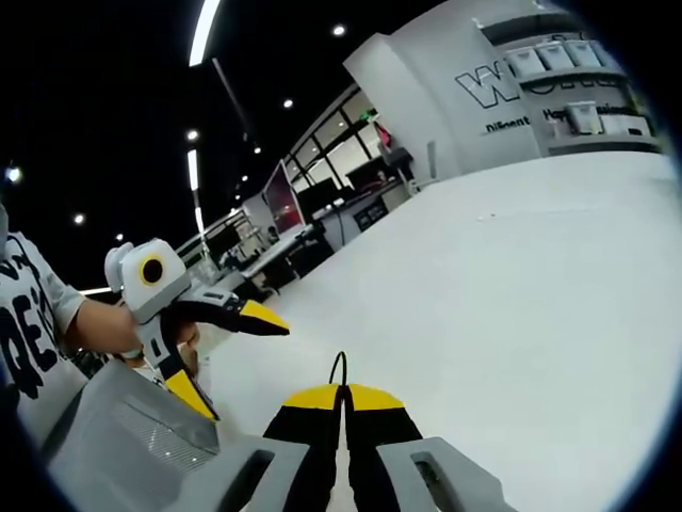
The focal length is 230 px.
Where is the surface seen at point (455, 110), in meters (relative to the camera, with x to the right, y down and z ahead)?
(1.130, -1.643, 1.635)

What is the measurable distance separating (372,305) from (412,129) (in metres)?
2.440

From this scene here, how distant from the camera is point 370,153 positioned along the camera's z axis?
3.439 meters

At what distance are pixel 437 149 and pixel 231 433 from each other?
240.2 cm

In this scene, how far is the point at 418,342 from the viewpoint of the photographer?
0.218 metres

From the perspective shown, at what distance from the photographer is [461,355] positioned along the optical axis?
0.565ft

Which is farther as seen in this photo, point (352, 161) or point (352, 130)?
point (352, 161)

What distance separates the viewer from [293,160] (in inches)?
179.87

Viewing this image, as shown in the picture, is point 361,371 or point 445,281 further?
point 445,281

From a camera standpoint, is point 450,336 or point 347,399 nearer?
point 347,399

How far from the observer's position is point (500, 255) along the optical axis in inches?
10.31

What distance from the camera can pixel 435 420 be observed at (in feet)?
0.432

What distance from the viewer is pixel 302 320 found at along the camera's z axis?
41.3cm

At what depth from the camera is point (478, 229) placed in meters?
0.362

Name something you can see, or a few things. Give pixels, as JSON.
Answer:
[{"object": "ring", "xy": [338, 368]}]

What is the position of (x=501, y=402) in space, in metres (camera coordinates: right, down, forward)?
(0.113, 0.093, 0.111)

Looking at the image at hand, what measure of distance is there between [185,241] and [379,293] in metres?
5.656

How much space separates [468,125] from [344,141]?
8.229 feet
